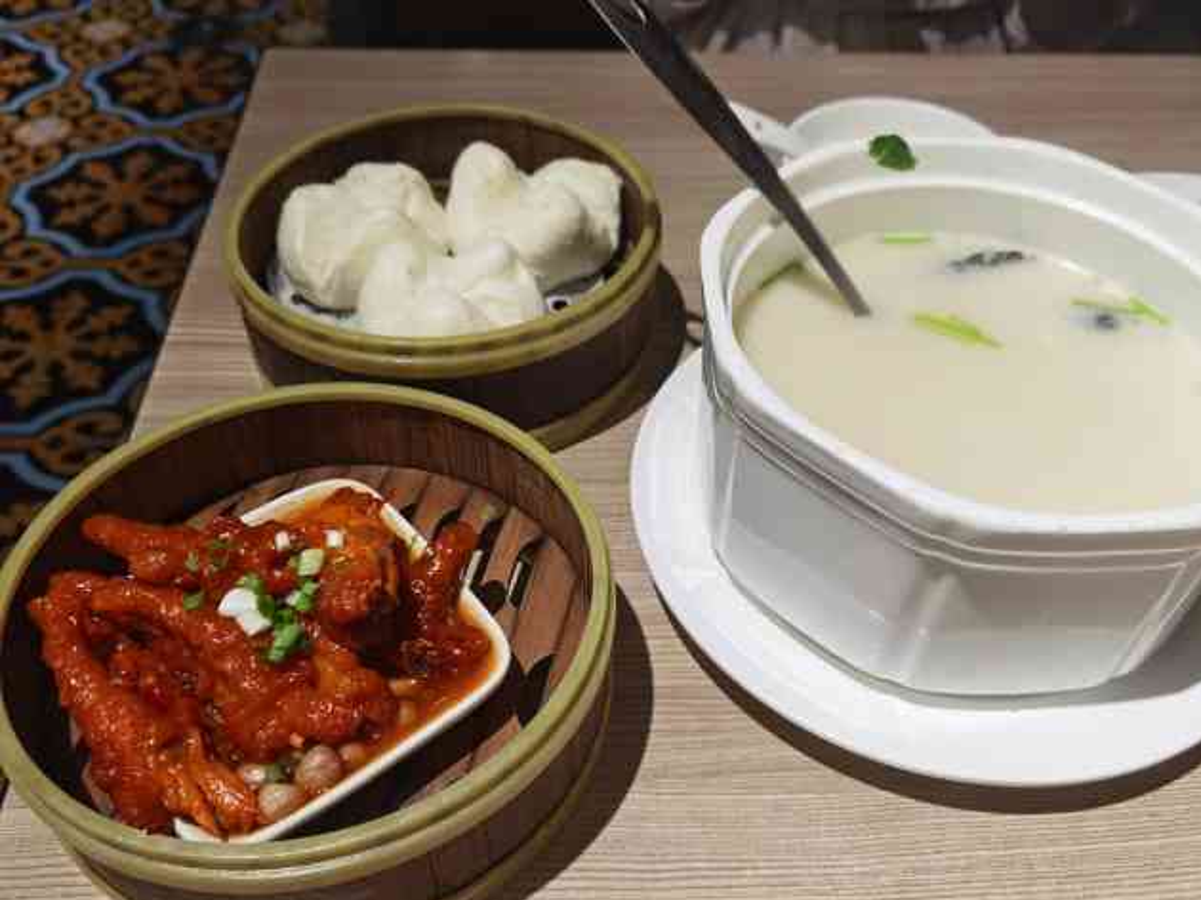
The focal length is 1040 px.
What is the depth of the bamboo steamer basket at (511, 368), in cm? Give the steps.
Edges: (231, 287), (680, 287)
Actual size: about 19.4 cm
Size in pixels = 680 - 231 = 449 px
Distance = focal length * actual size / size in pixels = 1040 * 19.4 / 449 = 44.9 cm
